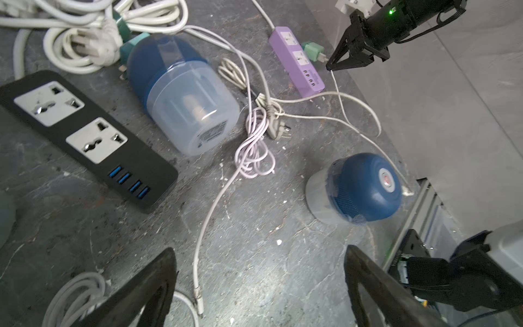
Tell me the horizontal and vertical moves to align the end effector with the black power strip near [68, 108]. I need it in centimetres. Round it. left: 18 centimetres, up: 5 centimetres
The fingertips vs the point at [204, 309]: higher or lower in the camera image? higher
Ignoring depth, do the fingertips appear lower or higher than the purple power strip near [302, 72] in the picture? lower
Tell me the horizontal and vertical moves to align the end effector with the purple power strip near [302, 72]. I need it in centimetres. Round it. right: 9 centimetres, up: 6 centimetres
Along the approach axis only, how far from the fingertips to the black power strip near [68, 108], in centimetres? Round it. 11 centimetres
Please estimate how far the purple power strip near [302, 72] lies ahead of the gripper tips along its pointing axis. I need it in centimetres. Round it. 35 centimetres
